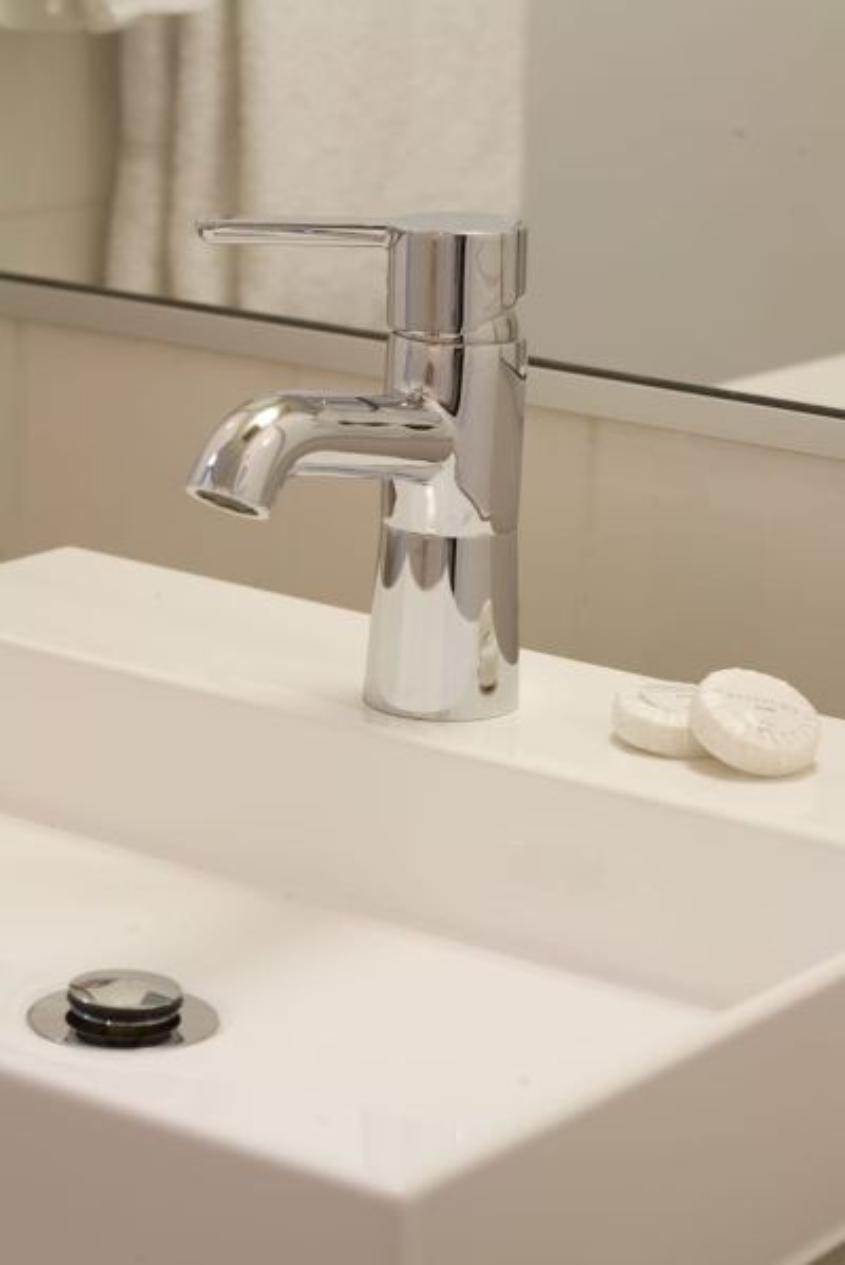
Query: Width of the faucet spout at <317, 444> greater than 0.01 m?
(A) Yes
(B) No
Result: (A)
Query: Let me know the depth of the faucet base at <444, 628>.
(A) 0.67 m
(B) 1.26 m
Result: (B)
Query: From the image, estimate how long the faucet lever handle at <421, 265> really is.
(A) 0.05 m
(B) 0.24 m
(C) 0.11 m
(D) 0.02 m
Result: (C)
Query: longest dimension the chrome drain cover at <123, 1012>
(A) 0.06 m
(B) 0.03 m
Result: (A)
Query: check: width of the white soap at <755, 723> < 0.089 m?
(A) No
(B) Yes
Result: (B)
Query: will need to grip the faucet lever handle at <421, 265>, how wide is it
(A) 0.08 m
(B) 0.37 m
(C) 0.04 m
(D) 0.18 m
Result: (C)
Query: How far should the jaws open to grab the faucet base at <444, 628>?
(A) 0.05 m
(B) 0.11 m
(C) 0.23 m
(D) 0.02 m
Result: (A)
